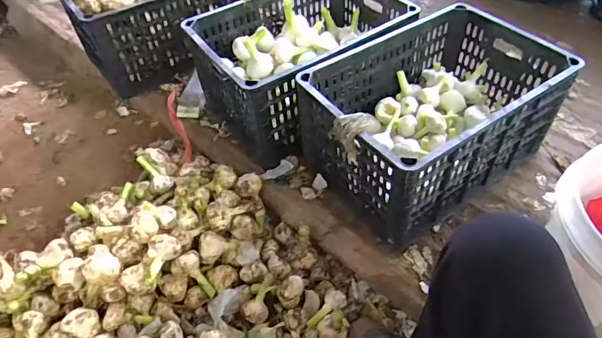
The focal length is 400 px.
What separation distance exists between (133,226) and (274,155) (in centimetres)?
31.9

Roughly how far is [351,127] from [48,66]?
146.7 cm

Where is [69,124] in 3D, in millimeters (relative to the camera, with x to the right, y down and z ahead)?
(-713, -136, 1292)

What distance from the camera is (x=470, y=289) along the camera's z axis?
36.1cm

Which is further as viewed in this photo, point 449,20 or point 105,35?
point 105,35

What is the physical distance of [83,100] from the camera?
4.635ft

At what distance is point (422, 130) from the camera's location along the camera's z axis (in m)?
0.875

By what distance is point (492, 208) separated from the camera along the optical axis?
2.754 feet

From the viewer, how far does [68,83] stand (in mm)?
1505

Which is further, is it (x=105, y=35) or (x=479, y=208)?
(x=105, y=35)

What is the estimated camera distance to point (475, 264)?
0.356m

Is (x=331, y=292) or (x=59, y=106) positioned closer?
(x=331, y=292)

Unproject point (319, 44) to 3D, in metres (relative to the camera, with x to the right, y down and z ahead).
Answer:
(0.045, -0.300, 0.975)

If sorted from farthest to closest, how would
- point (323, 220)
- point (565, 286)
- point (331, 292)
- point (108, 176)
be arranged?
1. point (108, 176)
2. point (323, 220)
3. point (331, 292)
4. point (565, 286)

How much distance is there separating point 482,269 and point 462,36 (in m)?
0.748

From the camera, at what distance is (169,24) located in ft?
3.612

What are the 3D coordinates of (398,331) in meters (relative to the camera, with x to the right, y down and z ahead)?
(0.183, 0.303, 0.741)

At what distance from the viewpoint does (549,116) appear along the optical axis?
0.828m

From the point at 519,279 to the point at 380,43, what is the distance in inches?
23.56

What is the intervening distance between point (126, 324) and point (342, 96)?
60.1 cm

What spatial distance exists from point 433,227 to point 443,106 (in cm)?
29.0

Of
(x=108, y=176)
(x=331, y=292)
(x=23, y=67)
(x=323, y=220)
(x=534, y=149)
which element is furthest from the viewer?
(x=23, y=67)

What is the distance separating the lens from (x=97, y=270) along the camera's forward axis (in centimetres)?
70.5
